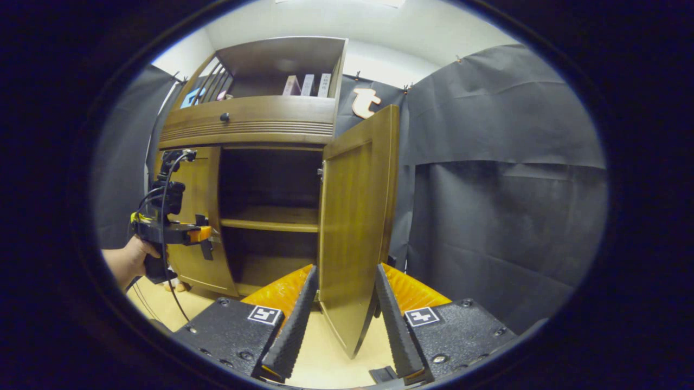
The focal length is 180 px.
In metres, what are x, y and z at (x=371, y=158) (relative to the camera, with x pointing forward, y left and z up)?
(0.174, -0.024, 0.047)

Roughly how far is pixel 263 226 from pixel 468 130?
0.882 meters

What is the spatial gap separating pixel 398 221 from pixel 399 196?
0.675 feet

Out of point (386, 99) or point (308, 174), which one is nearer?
point (308, 174)

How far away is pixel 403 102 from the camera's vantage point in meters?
1.179

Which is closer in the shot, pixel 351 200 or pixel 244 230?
pixel 351 200

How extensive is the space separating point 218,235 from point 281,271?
0.345 meters

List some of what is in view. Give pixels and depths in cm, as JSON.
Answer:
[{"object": "shoe cabinet", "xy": [255, 121], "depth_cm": 36.0}]

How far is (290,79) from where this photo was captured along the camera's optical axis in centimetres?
59.6

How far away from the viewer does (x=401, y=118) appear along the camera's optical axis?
3.855 feet

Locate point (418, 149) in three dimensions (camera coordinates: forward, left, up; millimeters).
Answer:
(979, -439, 348)

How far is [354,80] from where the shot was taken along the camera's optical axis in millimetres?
1131

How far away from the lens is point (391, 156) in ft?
0.465

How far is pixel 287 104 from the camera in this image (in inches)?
14.83

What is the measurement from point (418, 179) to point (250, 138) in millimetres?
1026

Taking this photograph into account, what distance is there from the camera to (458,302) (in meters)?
0.064

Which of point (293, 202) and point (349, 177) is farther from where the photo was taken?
point (293, 202)

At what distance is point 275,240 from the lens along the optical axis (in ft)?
2.482
